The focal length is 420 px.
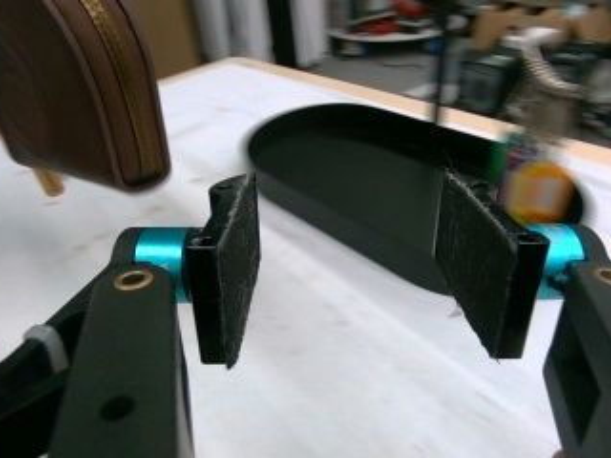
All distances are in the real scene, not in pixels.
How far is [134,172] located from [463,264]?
4.81 inches

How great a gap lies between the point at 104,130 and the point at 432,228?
0.234 meters

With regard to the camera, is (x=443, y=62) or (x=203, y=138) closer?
(x=443, y=62)

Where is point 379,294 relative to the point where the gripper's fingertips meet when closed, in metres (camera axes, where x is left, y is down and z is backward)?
(-0.035, 0.035, -0.151)

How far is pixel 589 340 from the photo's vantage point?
0.063 metres

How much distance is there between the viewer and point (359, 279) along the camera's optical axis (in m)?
0.275

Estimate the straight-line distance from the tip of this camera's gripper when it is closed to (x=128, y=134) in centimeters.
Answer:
9.3

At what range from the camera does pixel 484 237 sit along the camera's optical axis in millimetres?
86

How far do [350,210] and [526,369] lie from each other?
6.73 inches

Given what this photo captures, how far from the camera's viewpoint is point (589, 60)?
146.0cm

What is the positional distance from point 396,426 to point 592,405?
14.3cm

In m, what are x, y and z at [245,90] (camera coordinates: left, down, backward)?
(0.085, -0.198, -0.593)

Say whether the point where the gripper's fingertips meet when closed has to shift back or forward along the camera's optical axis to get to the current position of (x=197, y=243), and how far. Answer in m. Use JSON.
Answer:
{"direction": "back", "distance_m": 0.032}

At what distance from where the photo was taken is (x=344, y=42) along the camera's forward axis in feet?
9.370

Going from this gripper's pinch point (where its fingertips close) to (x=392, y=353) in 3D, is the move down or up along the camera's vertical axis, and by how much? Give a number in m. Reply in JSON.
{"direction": "down", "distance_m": 0.063}

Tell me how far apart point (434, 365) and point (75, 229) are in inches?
11.99

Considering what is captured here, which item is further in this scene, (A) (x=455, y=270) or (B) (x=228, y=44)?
(B) (x=228, y=44)

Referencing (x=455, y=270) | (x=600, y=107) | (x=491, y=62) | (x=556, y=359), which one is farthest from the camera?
(x=600, y=107)

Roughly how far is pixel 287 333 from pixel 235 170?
0.684 feet

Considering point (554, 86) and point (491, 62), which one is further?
point (491, 62)

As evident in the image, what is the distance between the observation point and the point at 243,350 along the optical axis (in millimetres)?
241

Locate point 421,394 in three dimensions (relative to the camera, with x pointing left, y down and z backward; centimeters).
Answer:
(-5.8, 8.3, -20.8)

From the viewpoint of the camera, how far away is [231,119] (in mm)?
513

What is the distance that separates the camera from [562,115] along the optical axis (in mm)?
238

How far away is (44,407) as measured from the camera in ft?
0.200

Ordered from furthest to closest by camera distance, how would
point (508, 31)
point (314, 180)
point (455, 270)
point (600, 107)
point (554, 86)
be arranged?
point (600, 107) > point (508, 31) > point (314, 180) > point (554, 86) > point (455, 270)

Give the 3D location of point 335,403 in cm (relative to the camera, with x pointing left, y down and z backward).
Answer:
(-1.5, 8.8, -20.8)
